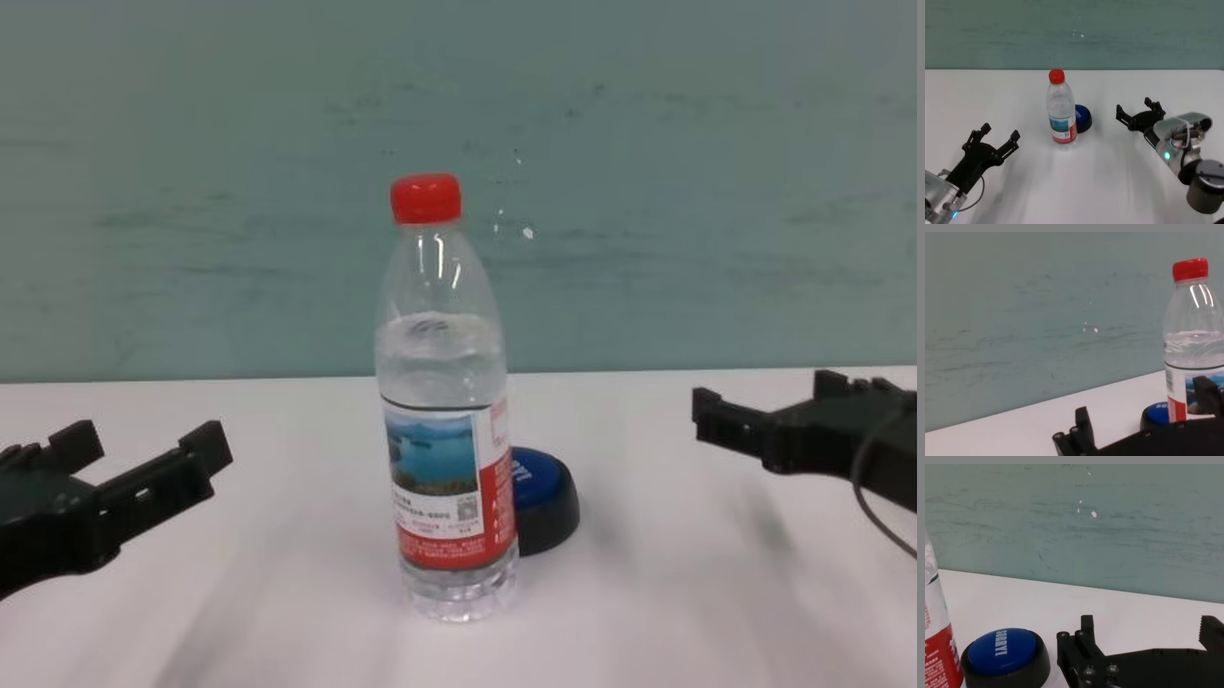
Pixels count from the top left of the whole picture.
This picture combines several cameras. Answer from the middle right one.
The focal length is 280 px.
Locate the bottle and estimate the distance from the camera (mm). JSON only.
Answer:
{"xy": [1193, 343], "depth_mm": 262}

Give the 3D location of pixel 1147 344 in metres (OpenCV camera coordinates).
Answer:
(0.159, -0.010, 0.638)

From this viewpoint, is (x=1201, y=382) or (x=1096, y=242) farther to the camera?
(x=1096, y=242)

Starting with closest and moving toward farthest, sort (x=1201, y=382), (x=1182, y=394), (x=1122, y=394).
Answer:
(x=1201, y=382) → (x=1182, y=394) → (x=1122, y=394)

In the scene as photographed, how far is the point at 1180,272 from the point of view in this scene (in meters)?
0.264

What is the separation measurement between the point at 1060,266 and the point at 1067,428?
29.4 centimetres

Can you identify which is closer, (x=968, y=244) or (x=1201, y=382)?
(x=1201, y=382)

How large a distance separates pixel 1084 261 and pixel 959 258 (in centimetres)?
22.3

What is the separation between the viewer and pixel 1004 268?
1.617 feet

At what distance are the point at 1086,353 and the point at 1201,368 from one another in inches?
13.18

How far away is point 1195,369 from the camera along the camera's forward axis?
0.263 metres

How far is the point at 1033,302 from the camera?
523 mm

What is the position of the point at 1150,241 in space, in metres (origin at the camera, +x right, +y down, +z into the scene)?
(0.152, -0.227, 0.595)

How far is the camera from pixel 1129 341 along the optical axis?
24.28 inches

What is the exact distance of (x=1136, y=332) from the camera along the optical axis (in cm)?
62.1

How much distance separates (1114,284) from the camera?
581mm

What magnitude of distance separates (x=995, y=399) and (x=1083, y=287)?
10.84 inches

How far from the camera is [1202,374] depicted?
0.859ft
